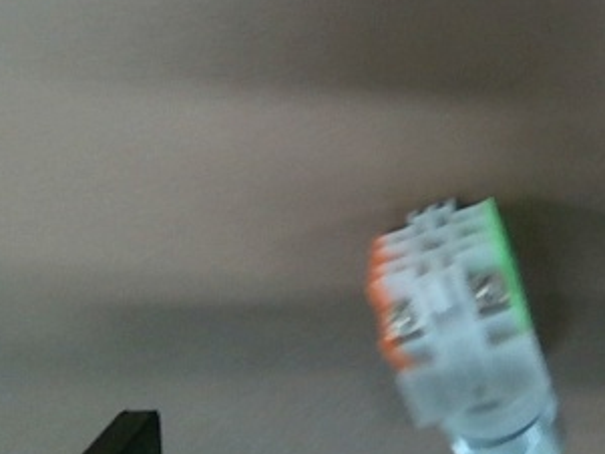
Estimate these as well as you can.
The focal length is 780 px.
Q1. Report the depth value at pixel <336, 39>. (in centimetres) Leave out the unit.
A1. 17.4

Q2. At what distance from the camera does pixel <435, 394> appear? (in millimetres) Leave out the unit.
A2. 182

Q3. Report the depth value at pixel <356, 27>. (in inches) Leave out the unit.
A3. 6.8

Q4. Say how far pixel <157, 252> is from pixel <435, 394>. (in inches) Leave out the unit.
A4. 3.0

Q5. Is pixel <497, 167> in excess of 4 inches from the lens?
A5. Yes

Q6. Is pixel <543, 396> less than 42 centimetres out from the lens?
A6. Yes

